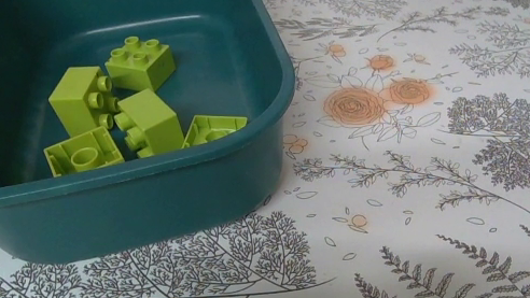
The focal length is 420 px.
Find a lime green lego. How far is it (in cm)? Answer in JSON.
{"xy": [83, 101], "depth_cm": 23.2}
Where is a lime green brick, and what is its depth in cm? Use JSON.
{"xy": [93, 150], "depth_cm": 21.5}
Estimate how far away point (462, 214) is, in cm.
21.6
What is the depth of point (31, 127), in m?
0.26
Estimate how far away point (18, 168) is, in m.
0.23
